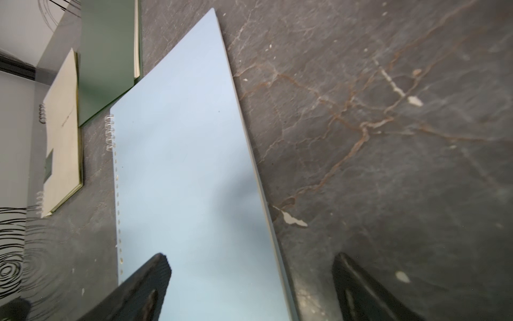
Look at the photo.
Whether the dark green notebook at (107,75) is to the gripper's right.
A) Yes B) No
B)
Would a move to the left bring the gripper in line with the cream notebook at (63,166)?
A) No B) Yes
B)
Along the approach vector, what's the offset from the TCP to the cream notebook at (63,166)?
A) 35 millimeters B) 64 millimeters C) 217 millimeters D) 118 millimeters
C)
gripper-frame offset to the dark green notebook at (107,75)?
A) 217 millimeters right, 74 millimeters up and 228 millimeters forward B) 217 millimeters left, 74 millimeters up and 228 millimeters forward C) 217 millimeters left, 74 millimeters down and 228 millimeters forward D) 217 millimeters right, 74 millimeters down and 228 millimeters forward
B)
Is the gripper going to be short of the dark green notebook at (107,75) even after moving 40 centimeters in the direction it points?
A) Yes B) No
B)
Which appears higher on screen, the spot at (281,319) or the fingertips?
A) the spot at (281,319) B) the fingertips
B)
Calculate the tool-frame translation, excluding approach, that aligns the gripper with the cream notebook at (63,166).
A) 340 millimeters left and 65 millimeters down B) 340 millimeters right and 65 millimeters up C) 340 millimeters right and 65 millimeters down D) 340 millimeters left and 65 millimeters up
A)
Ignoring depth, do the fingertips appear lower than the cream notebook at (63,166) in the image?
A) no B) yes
B)
